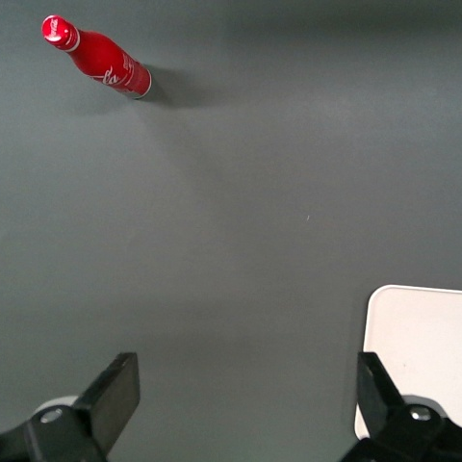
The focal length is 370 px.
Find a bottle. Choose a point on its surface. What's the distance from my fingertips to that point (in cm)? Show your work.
Where the fingertips would meet: at (243, 359), depth ≈ 15.5 cm
Bottle: at (96, 55), depth ≈ 41.5 cm
Ahead = object depth - fingertip depth = 41.5 - 15.5 = 26.0 cm
Right of the fingertips ≈ -18.3 cm
Down from the fingertips ≈ -25.3 cm
Total distance = √(ahead² + right² + down²) = √(26.0² + (-18.3)² + (-25.3)²) = 40.6 cm
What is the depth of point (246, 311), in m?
0.569
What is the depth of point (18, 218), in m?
0.570
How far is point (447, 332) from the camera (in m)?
0.560
